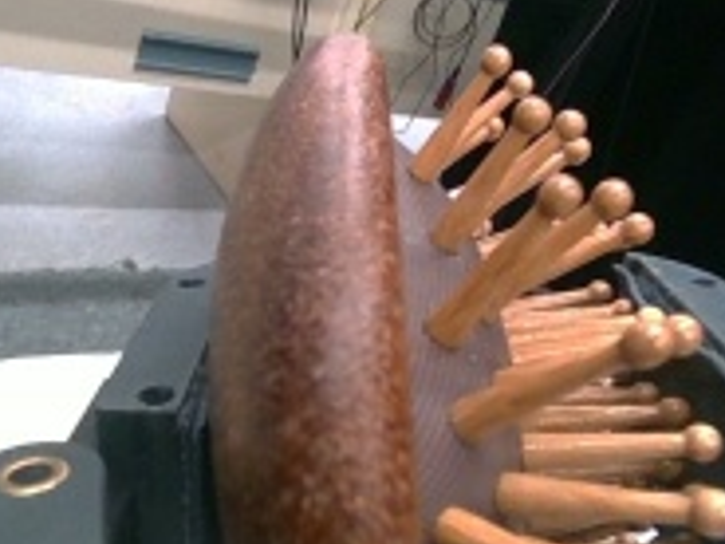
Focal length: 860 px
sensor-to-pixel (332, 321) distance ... 7 centimeters
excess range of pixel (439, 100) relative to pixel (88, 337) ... 36 centimeters
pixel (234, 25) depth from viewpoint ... 140 centimeters
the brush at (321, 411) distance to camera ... 7 centimeters
